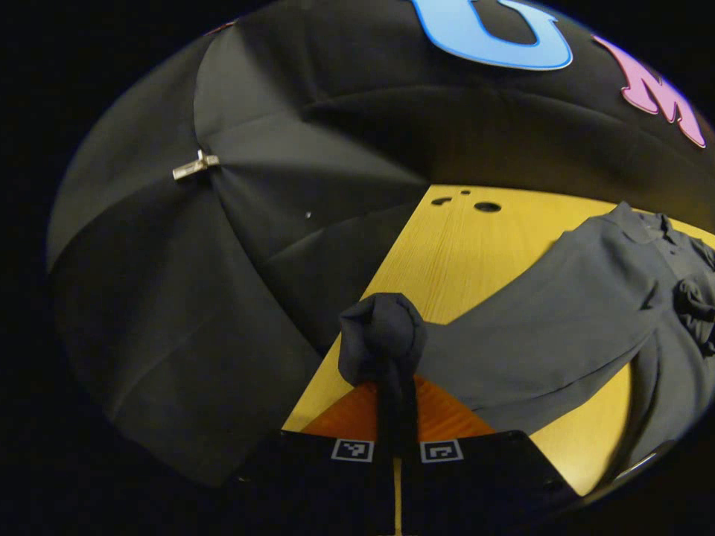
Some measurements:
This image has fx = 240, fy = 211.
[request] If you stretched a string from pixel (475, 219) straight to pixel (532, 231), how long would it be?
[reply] 107 millimetres
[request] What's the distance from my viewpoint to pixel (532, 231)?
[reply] 314 millimetres
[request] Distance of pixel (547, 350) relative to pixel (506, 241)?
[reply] 214 millimetres
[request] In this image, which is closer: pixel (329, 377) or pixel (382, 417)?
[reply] pixel (382, 417)
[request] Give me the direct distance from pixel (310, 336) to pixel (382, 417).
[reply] 515 millimetres
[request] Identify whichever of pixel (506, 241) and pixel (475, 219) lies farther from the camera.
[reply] pixel (475, 219)
